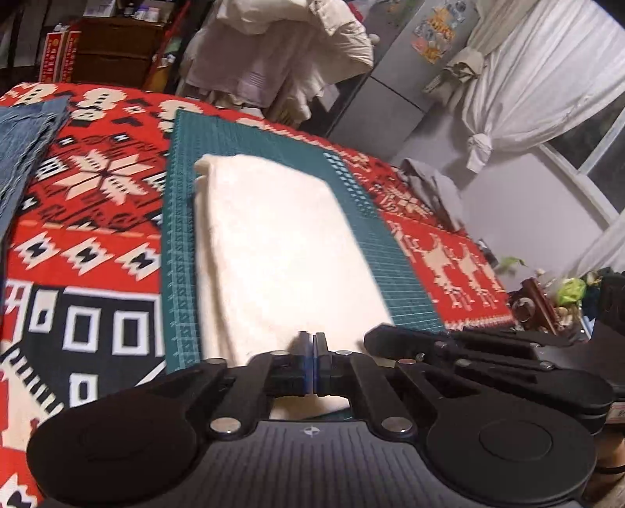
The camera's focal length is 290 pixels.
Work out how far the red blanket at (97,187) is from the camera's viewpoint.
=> Close to 19.9 centimeters.
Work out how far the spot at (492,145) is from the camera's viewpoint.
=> Close to 120.6 centimeters.
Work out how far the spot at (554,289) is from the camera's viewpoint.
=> Close to 76.3 centimeters.
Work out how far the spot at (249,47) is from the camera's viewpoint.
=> Close to 64.2 centimeters.
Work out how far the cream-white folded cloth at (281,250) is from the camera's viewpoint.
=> Close to 19.8 centimeters.
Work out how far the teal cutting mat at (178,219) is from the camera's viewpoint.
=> Close to 22.4 centimeters.
